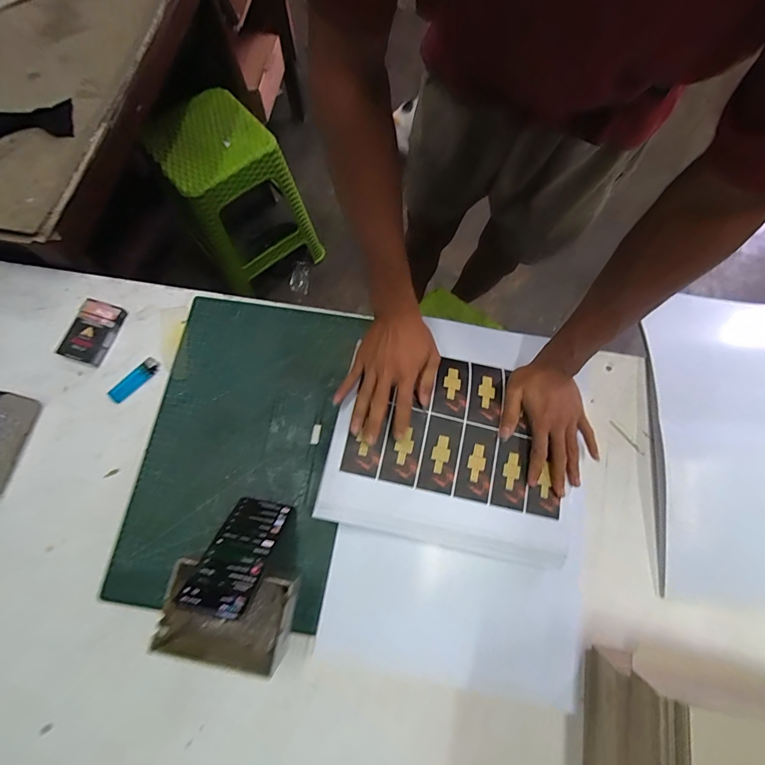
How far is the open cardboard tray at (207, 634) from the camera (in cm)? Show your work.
Edges: (165, 601), (290, 630)
True span ≈ 15.4 cm
Span in the image = sqrt((290 - 165)^2 + (630 - 601)^2) = 128 px
Focal length ≈ 390 px
Depth = focal length * true span / span in the image = 390 * 15.4 / 128 = 46.9 cm
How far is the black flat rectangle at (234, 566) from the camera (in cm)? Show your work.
Edges: (272, 501), (204, 614)
True span ≈ 15.5 cm
Span in the image = sqrt((272 - 204)^2 + (614 - 501)^2) = 132 px
Depth = focal length * true span / span in the image = 390 * 15.5 / 132 = 45.8 cm
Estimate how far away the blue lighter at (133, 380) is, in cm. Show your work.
Edges: (111, 400), (157, 361)
True span ≈ 9.1 cm
Span in the image = sqrt((157 - 111)^2 + (400 - 361)^2) = 60 px
Depth = focal length * true span / span in the image = 390 * 9.1 / 60 = 59.1 cm
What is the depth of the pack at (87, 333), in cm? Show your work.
Edges: (108, 303), (76, 361)
True span ≈ 10.3 cm
Span in the image = sqrt((108 - 76)^2 + (361 - 303)^2) = 66 px
Depth = focal length * true span / span in the image = 390 * 10.3 / 66 = 60.9 cm
